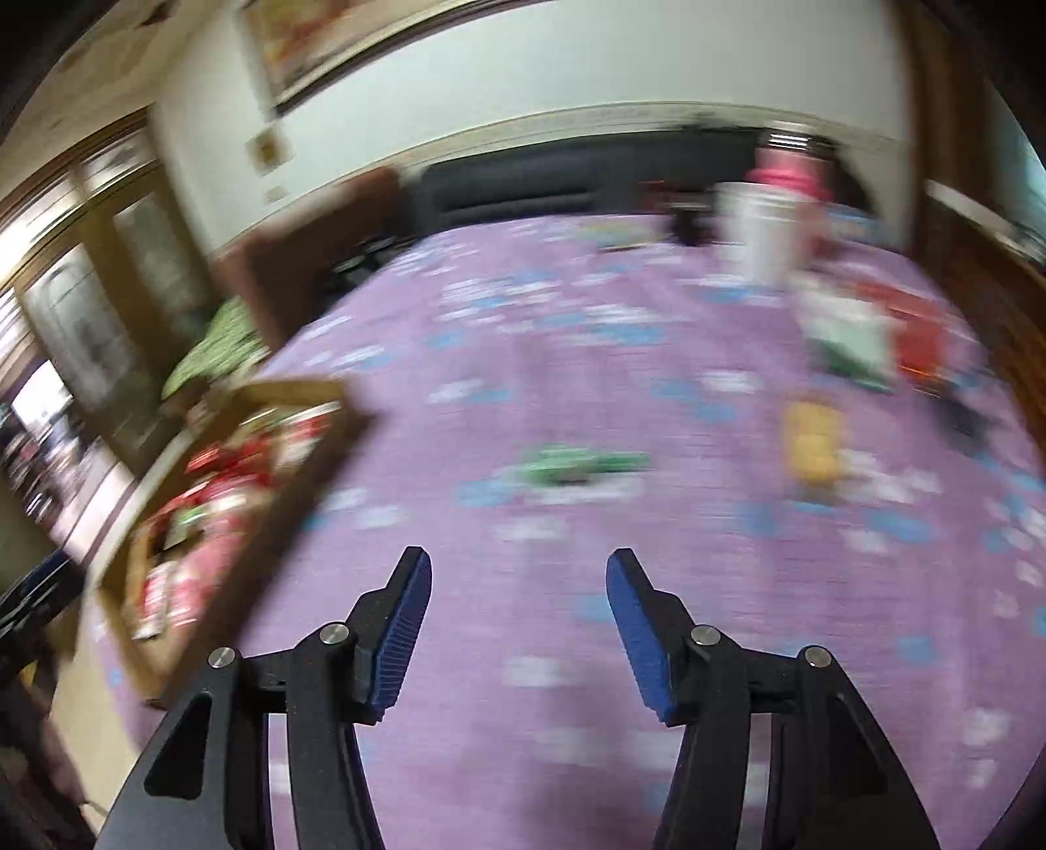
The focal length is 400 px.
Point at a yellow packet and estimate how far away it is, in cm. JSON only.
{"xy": [811, 445], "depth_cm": 20.1}
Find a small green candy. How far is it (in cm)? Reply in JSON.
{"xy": [576, 465], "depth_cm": 24.7}
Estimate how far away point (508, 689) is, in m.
0.165
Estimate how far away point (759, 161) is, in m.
0.906
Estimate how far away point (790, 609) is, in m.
0.153
